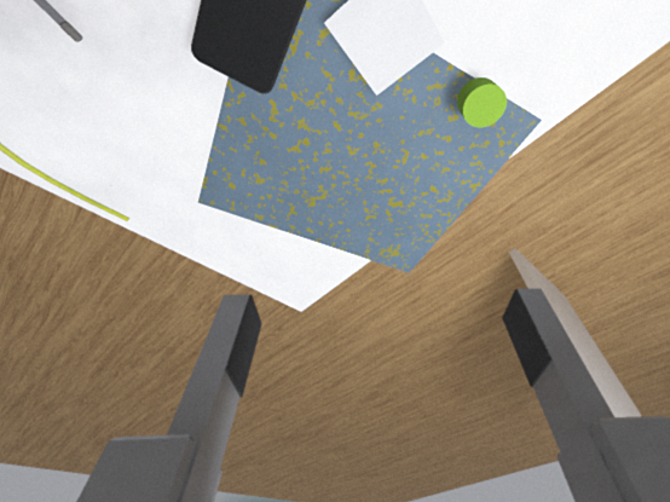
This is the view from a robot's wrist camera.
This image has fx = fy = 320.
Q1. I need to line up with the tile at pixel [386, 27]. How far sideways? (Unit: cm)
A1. Right 1.5 centimeters.

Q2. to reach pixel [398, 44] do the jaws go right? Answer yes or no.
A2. Yes.

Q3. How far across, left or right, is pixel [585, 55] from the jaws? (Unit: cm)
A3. Right 20.1 centimeters.

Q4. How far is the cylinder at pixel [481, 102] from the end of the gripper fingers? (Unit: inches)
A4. Roughly 9.2 inches.

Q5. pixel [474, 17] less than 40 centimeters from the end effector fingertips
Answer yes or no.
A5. Yes.

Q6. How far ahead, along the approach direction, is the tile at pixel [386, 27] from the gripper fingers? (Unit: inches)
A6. Roughly 8.7 inches.

